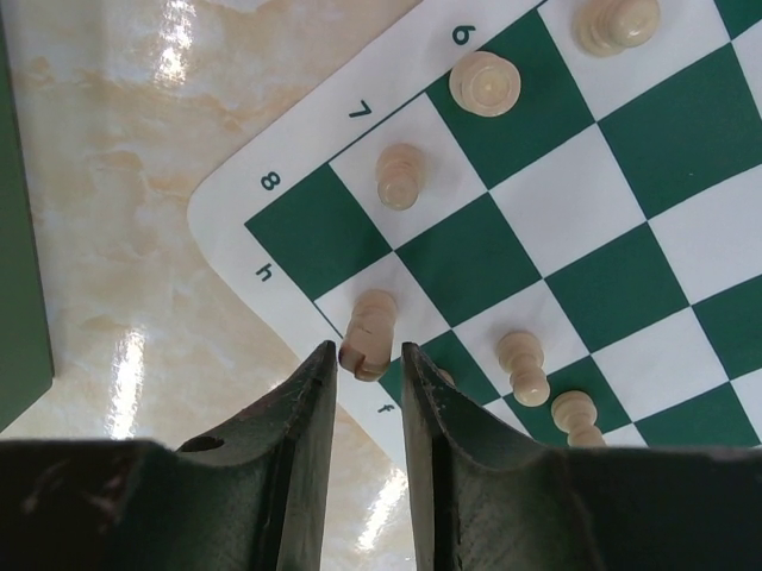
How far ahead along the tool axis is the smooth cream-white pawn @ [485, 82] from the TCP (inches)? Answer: about 1.1 inches
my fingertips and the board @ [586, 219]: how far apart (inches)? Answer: about 3.3 inches
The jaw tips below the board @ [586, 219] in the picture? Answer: yes
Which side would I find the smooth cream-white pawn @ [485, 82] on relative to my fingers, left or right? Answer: right
